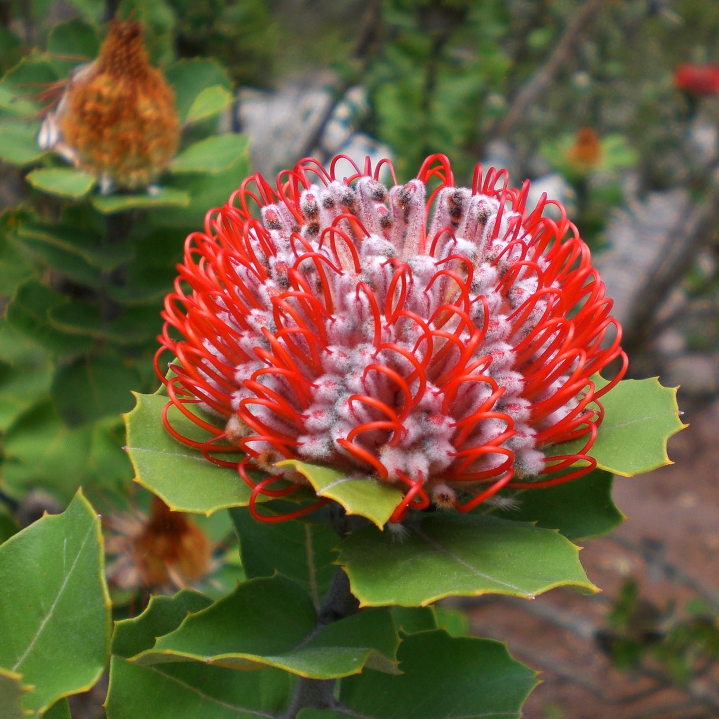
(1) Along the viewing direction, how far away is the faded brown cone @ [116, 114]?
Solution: 37.7cm
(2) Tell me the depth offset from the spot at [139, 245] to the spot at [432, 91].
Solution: 15.0cm
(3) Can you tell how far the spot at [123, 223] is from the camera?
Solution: 38.8cm
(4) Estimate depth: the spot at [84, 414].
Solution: 39.0cm
